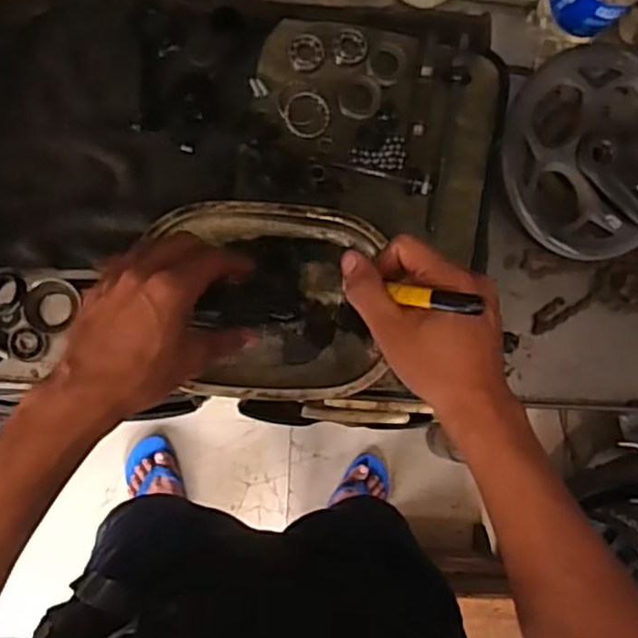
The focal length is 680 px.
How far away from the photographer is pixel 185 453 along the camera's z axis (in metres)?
1.355

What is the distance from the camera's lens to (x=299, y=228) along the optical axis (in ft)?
1.850

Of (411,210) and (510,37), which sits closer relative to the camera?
(411,210)

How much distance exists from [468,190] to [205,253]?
0.273 meters

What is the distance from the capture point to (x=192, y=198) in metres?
0.576

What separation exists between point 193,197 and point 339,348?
17.7 cm

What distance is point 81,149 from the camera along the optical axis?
0.570 m

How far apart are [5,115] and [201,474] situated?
0.931 meters

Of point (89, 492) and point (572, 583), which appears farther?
point (89, 492)

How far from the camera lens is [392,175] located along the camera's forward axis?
1.950 feet

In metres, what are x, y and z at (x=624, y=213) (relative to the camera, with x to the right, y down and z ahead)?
(0.269, -0.092, 0.601)

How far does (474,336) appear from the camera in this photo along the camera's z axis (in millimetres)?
429

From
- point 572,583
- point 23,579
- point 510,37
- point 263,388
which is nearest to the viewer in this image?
point 572,583

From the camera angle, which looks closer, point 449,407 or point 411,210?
point 449,407

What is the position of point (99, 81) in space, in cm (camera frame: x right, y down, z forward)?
(-18.3, -19.6, 57.8)

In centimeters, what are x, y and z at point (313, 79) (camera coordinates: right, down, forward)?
(-0.5, -20.7, 60.4)

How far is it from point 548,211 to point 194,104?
32.1cm

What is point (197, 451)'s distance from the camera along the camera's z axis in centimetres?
136.0

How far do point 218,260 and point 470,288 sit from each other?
0.541 feet

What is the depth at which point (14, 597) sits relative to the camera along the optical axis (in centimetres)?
127.0

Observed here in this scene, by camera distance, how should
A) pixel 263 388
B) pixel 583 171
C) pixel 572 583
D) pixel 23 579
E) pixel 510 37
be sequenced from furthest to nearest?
pixel 23 579 > pixel 510 37 > pixel 583 171 > pixel 263 388 > pixel 572 583

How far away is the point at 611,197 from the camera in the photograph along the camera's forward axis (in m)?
0.600

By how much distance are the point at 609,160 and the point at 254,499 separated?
1000mm
